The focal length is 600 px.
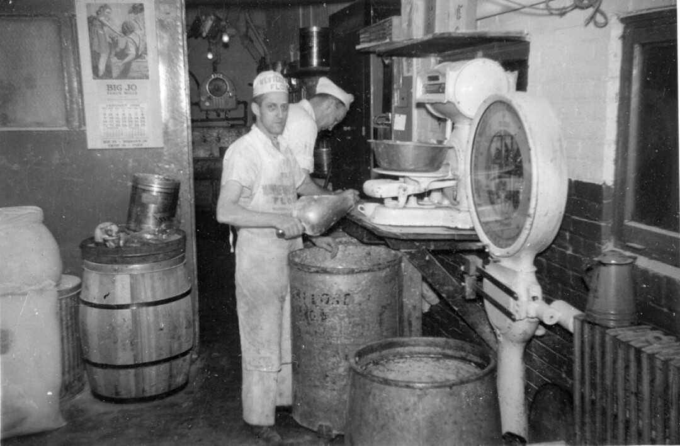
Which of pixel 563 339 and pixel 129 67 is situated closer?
pixel 563 339

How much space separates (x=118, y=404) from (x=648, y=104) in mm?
3424

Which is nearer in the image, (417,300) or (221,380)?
(417,300)

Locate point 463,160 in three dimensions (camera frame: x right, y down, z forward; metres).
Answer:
(0.57, -0.28, 2.76)

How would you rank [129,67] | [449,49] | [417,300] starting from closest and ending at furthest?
[417,300]
[449,49]
[129,67]

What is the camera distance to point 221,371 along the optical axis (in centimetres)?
434

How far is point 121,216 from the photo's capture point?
14.8 feet

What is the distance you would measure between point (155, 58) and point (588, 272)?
3.41 meters

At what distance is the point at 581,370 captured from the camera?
2.12 m

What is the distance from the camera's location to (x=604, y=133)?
234cm

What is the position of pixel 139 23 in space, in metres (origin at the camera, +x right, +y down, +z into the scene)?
(-1.43, -1.42, 4.30)

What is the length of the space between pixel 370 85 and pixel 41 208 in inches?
104

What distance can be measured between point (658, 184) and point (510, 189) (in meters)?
0.53

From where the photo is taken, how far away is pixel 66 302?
12.9 ft

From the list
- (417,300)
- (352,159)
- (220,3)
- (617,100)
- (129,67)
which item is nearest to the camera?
(617,100)

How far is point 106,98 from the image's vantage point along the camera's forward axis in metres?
4.33

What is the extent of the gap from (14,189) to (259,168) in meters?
2.21

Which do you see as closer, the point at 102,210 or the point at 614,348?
the point at 614,348

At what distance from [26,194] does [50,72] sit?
0.90 m

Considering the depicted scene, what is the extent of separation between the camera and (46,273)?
3.71 meters

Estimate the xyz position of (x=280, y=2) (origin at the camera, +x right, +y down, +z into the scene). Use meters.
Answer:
(-0.94, -3.48, 9.49)

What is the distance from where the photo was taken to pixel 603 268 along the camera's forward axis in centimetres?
199

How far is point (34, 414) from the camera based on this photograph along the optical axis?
346 cm
